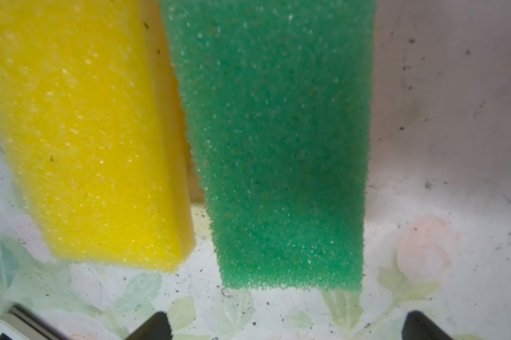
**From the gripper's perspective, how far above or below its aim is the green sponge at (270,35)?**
0.093m up

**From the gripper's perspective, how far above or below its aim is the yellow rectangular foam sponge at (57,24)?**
0.097m up

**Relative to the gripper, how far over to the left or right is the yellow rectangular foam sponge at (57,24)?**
0.079m to the left

